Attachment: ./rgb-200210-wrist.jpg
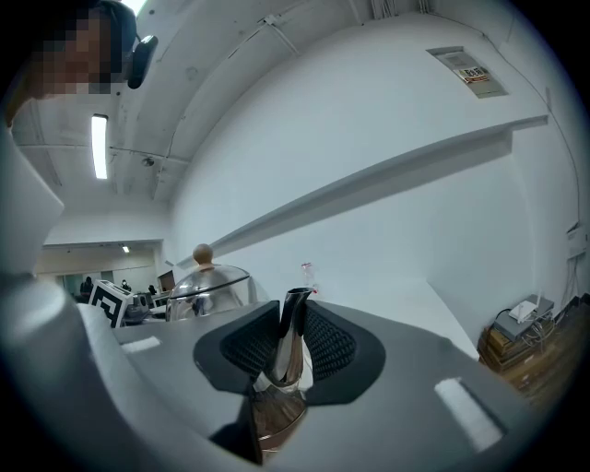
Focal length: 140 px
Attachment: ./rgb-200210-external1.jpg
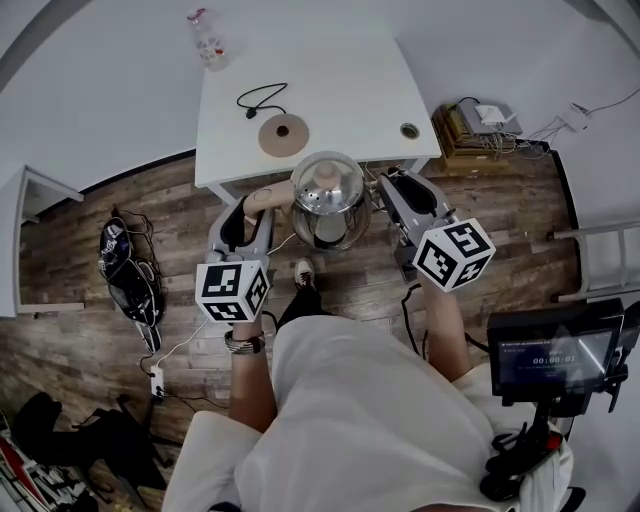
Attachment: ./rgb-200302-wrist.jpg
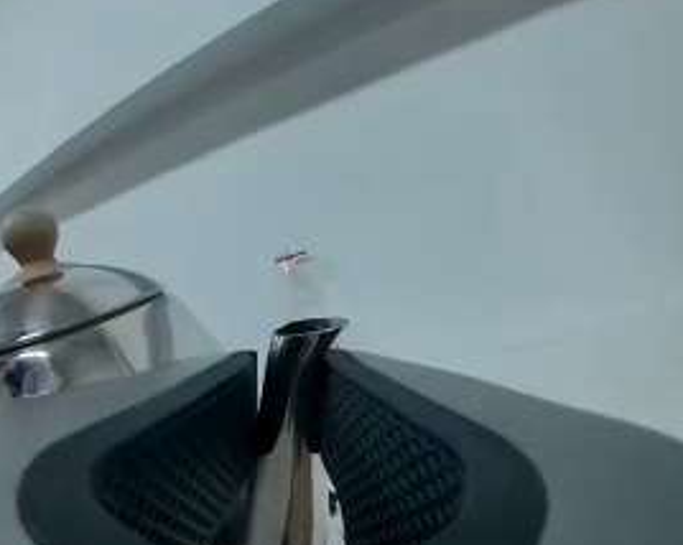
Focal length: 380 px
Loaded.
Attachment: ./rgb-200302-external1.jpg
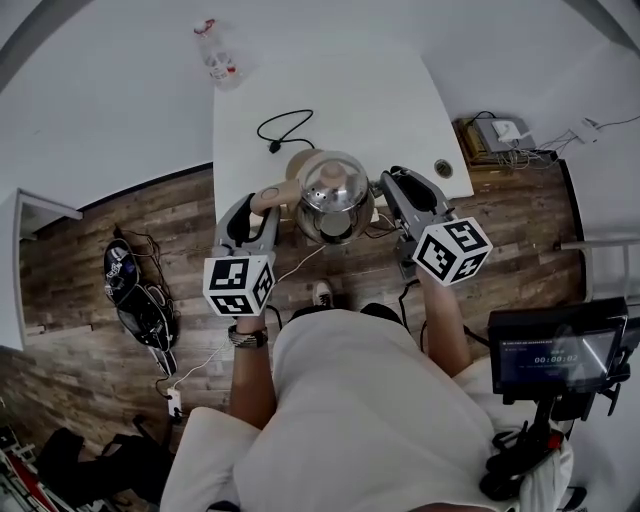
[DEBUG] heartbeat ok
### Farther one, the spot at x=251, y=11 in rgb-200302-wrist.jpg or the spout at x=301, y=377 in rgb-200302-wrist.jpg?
spot at x=251, y=11 in rgb-200302-wrist.jpg

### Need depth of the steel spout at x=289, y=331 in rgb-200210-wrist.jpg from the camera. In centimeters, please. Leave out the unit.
9.6

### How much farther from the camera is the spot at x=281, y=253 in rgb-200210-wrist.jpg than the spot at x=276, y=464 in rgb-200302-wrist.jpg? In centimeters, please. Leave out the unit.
101.1

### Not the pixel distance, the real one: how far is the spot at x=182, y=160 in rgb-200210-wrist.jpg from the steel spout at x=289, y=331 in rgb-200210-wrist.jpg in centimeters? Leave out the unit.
304.5

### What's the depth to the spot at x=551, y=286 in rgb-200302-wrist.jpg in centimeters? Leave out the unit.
66.2

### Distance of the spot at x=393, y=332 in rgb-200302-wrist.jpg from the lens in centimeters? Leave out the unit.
80.1

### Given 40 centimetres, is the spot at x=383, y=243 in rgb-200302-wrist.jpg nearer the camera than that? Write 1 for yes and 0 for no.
0

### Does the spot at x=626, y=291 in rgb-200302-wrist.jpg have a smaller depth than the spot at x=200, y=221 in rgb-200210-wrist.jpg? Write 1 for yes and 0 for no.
1

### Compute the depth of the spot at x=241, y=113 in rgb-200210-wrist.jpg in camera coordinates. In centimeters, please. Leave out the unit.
116.7

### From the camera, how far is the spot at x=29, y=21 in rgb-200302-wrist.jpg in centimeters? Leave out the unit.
78.4

